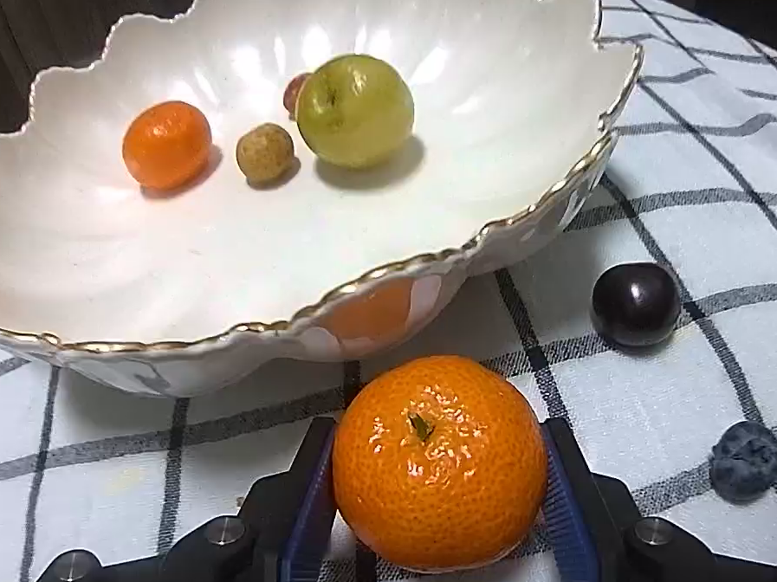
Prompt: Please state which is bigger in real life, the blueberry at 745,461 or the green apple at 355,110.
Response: the green apple

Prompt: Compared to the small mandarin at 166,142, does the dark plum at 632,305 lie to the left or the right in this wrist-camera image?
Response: right

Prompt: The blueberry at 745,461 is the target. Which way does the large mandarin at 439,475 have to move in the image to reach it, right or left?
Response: right

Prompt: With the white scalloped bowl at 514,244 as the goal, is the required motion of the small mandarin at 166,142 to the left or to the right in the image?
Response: right

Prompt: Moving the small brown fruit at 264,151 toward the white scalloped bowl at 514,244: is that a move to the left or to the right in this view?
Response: right

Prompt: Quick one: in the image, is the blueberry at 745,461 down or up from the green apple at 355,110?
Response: down

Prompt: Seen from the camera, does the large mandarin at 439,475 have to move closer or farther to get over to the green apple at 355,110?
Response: farther

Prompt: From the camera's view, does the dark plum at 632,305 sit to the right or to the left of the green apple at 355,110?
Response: right

